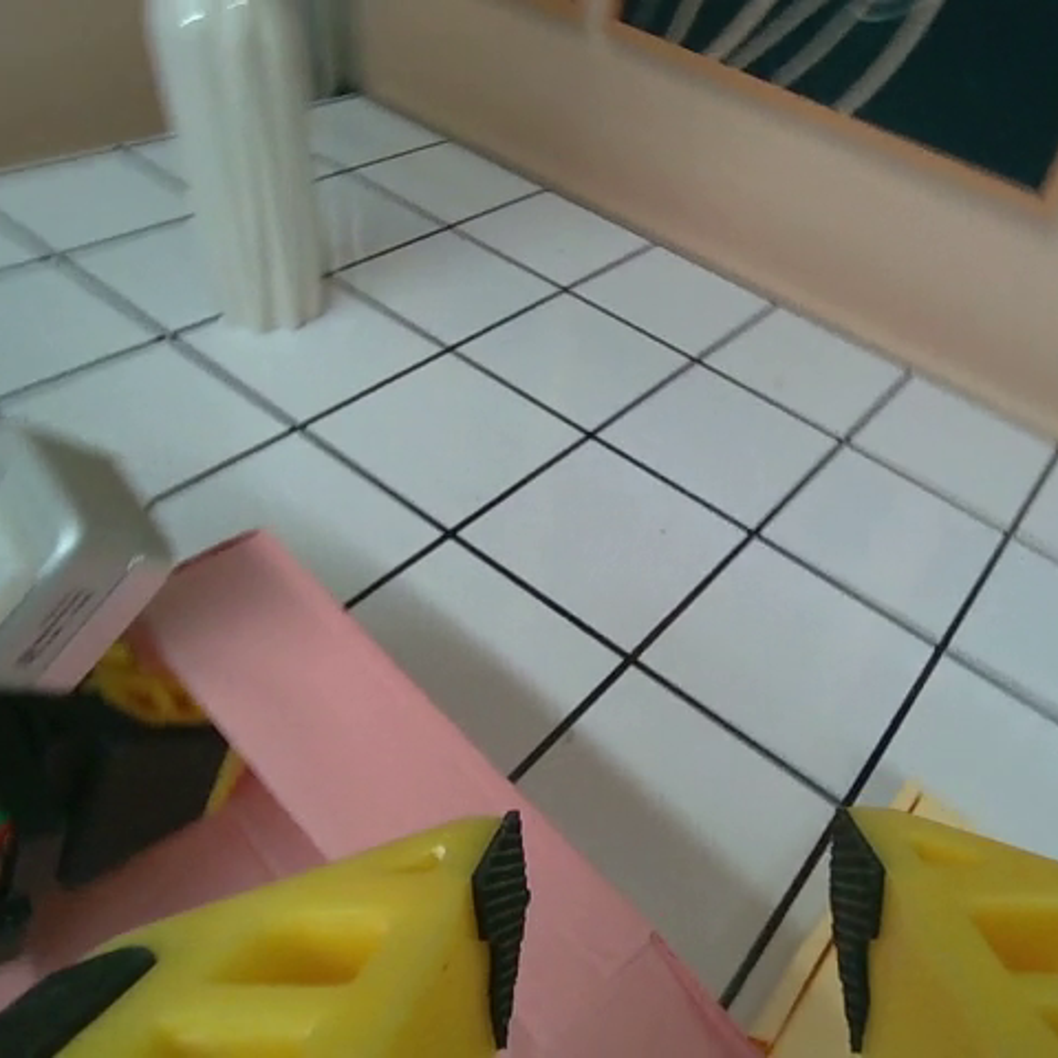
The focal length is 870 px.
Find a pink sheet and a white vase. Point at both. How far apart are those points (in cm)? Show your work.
Pink sheet: at (353, 754), depth ~ 19.3 cm
White vase: at (230, 56), depth ~ 36.4 cm
Difference across the image ~ 27.6 cm
Depth difference = 36.4 - 19.3 = 17.1 cm
Total distance = sqrt(difference across the image**2 + depth difference**2) = sqrt(27.6**2 + 17.1**2) = 32.5 cm
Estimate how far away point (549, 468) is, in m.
0.423
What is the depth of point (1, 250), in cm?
46.9
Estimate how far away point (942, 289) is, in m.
0.546
